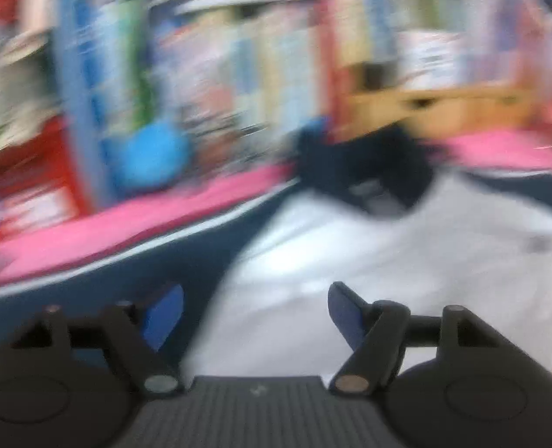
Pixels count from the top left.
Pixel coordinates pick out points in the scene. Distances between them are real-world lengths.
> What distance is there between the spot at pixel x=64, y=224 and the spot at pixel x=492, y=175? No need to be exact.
53 centimetres
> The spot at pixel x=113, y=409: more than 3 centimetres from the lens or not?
yes
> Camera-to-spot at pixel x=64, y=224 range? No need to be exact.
34 centimetres
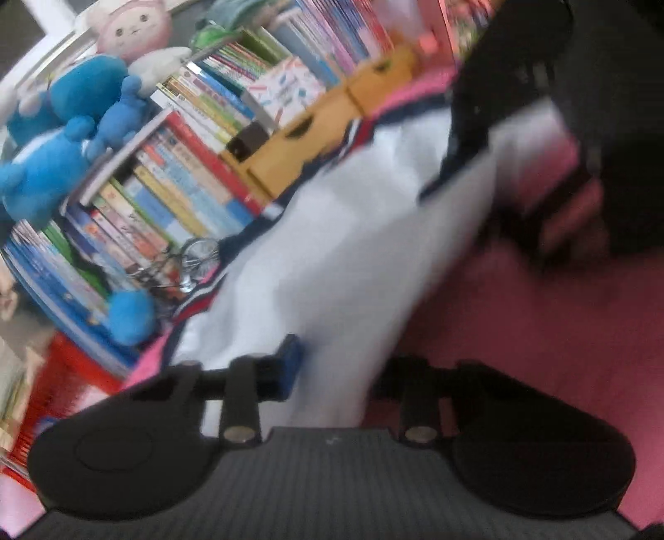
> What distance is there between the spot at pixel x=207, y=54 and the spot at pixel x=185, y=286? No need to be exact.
41 centimetres
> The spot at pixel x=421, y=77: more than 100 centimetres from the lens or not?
no
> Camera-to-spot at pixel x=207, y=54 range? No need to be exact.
42 centimetres
